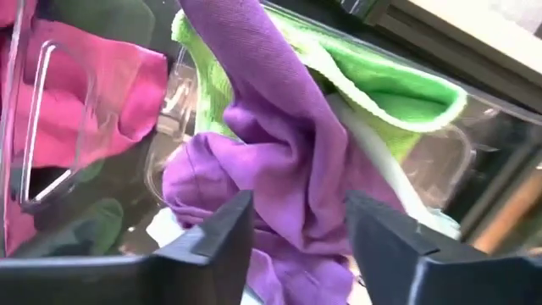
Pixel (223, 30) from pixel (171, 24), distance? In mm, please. 109 mm
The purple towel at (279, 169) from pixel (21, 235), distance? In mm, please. 250 mm
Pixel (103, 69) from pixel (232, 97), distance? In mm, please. 121 mm
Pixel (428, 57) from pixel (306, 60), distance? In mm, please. 111 mm
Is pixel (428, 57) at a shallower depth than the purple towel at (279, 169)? nope
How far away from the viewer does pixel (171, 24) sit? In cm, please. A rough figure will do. 19 cm
